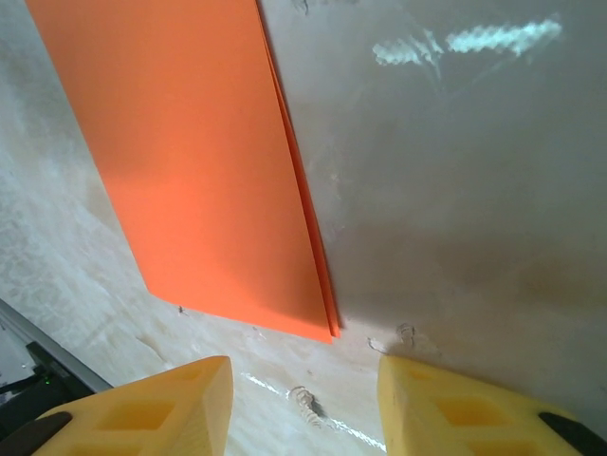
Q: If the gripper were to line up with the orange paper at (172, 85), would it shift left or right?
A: left
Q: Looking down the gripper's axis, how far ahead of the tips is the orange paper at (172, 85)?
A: 3.5 centimetres
